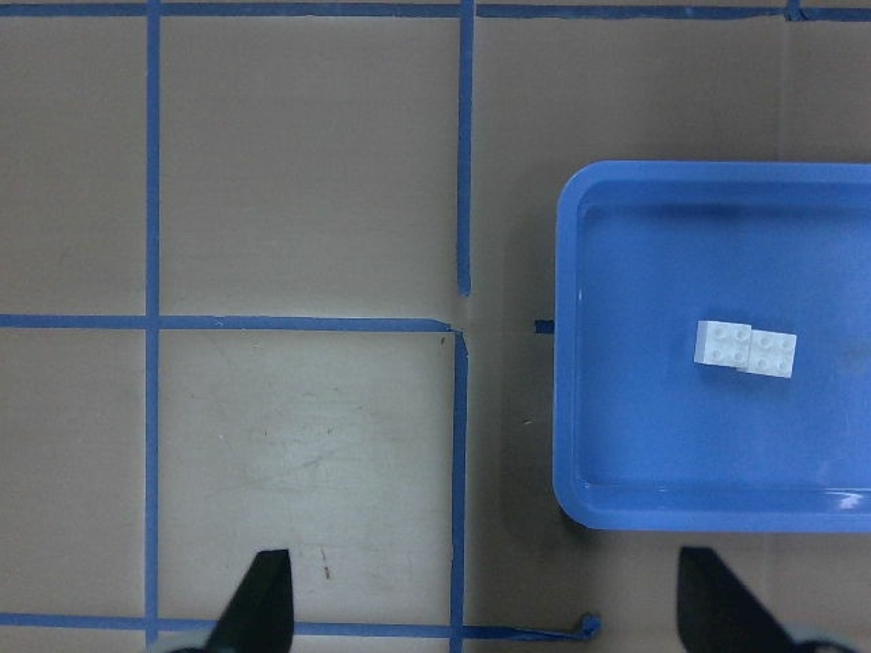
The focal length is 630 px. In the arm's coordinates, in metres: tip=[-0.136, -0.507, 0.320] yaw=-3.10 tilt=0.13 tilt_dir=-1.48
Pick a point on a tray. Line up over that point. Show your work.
Tray: at (670, 442)
Spot straight below the gripper: (462, 409)
Gap right in the picture ≈ 0.159 m
Gap up in the picture ≈ -0.029 m
Picture right, in the arm's axes = (cos(yaw), sin(yaw)) = (cos(-3.10), sin(-3.10)) = (-0.999, -0.042)
Picture up, in the arm's axes = (-sin(yaw), cos(yaw)) = (0.042, -0.999)
Move = gap right * picture right + gap up * picture up = 0.159 * (-0.999, -0.042) + (-0.029) * (0.042, -0.999) = (-0.160, 0.022) m
New position = tip + move = (-0.136, -0.507) + (-0.160, 0.022) = (-0.296, -0.485) m
Length of the move = sqrt((-0.160)^2 + 0.022^2) = 0.162 m
Lined up already (within 0.02 m)? 0.162 >= 0.02, so no
